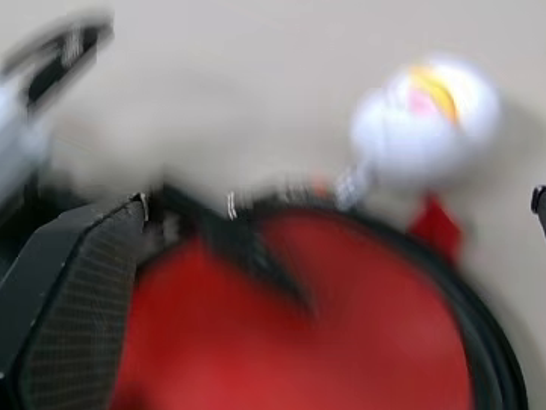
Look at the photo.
The width of the small white fluffy charm is 6.4 cm.
The depth at the small white fluffy charm is 24.4 cm.
